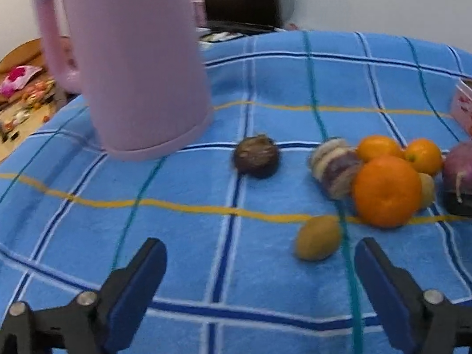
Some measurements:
Ignore everything else; how wide is the dark mangosteen seen at (257, 156), in millimetres? Just the number.

37

Give me the width of the striped purple fruit seen at (333, 166), please. Report lengths in millimetres. Just the number.

35

Distance of the lilac kettle seen at (125, 42) from the lens, in millimetres? Just the number.

185

How much distance lies between the blue checked cloth seen at (224, 352) and the dark mangosteen seen at (257, 156), point to point, in millimetres? Just the number.

143

